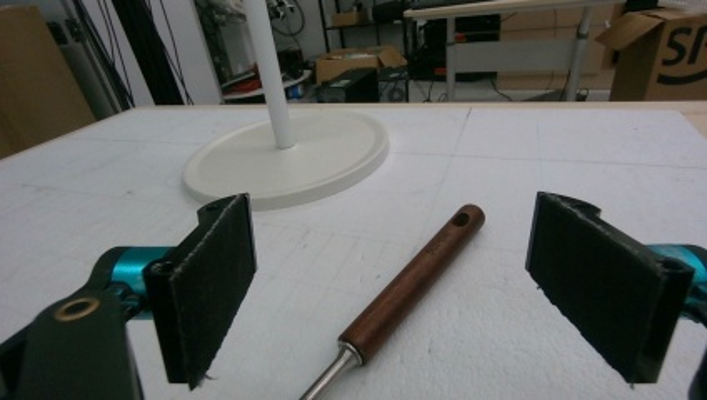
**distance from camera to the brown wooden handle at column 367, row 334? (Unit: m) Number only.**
0.162

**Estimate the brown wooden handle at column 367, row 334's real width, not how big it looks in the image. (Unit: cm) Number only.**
1.5

